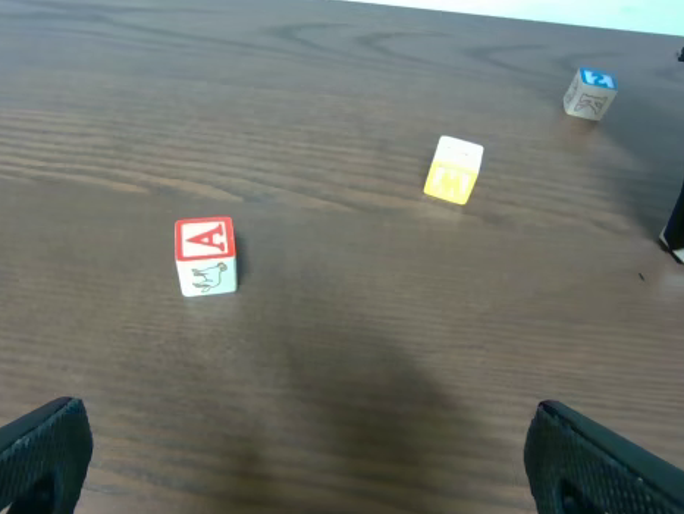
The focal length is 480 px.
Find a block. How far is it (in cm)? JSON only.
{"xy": [204, 235], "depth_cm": 25.0}
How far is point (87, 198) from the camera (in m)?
0.30
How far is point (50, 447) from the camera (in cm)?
8.2
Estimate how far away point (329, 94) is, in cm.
40.7
